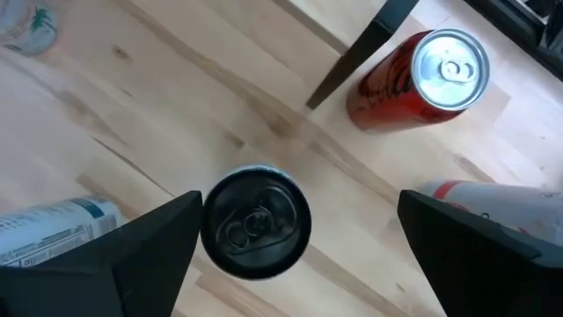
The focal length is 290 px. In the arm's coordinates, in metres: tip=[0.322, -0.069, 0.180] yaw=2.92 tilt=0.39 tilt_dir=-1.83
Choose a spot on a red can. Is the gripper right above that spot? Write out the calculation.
Red can: pixel (427, 74)
Spot straight below the gripper: (300, 196)
Offset right in the picture: about 0.086 m
Offset up in the picture: about 0.073 m
Picture right, in the arm's axes = (cos(yaw), sin(yaw)) = (cos(2.92), sin(2.92)) = (-0.976, 0.220)
Picture up, in the arm's axes = (-sin(yaw), cos(yaw)) = (-0.220, -0.976)
Move = offset right * picture right + offset up * picture up = 0.086 * (-0.976, 0.220) + 0.073 * (-0.220, -0.976) = (-0.100, -0.052) m
Target = tip + move = (0.322, -0.069) + (-0.100, -0.052) = (0.222, -0.121) m
Length of the move = sqrt((-0.100)^2 + (-0.052)^2) = 0.113 m
Lined up (within 0.02 m)? 0.113 >= 0.02, so no
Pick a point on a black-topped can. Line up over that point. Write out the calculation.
Black-topped can: pixel (256, 223)
Spot straight below the gripper: (300, 196)
Offset right in the picture: about -0.022 m
Offset up in the picture: about -0.013 m
Picture right, in the arm's axes = (cos(yaw), sin(yaw)) = (cos(2.92), sin(2.92)) = (-0.976, 0.220)
Picture up, in the arm's axes = (-sin(yaw), cos(yaw)) = (-0.220, -0.976)
Move = offset right * picture right + offset up * picture up = -0.022 * (-0.976, 0.220) + (-0.013) * (-0.220, -0.976) = (0.024, 0.008) m
Target = tip + move = (0.322, -0.069) + (0.024, 0.008) = (0.346, -0.061) m
Length of the move = sqrt(0.024^2 + 0.008^2) = 0.025 m
Lined up before moving (within 0.02 m)? 0.025 >= 0.02, so no
